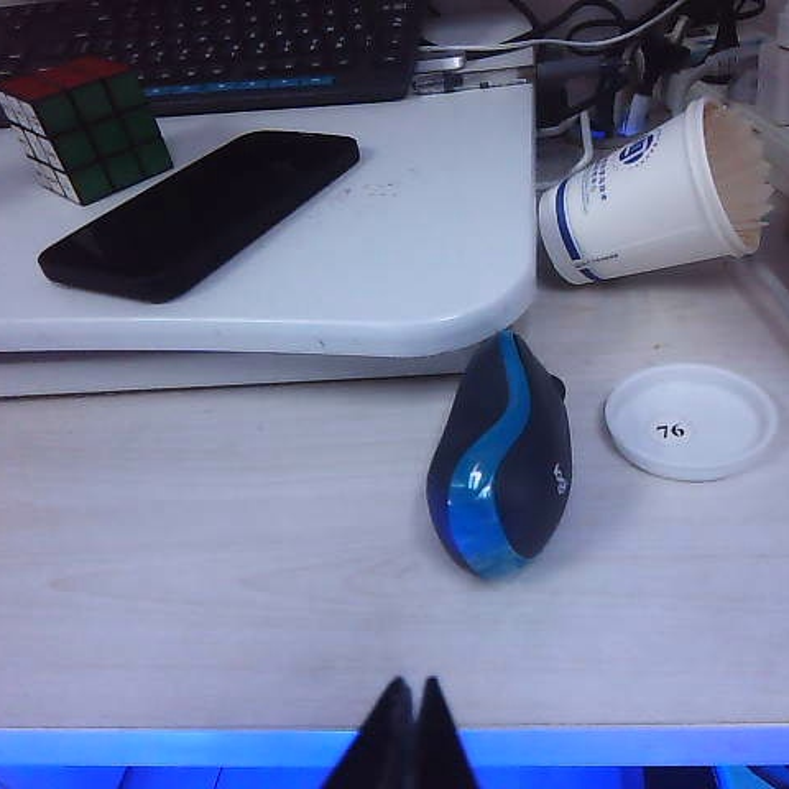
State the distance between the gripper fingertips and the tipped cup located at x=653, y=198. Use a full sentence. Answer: The separation between the fingertips and the tipped cup located at x=653, y=198 measures 28.5 centimeters.
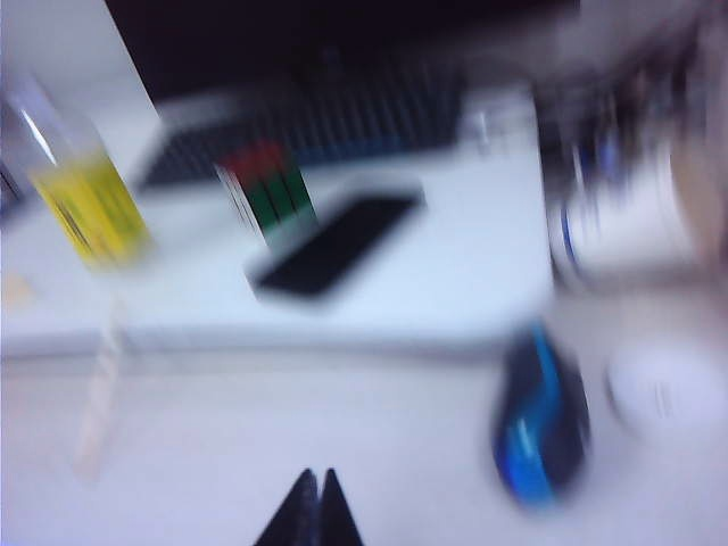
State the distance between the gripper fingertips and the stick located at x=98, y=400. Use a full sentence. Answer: The separation between the fingertips and the stick located at x=98, y=400 measures 43.3 centimeters.
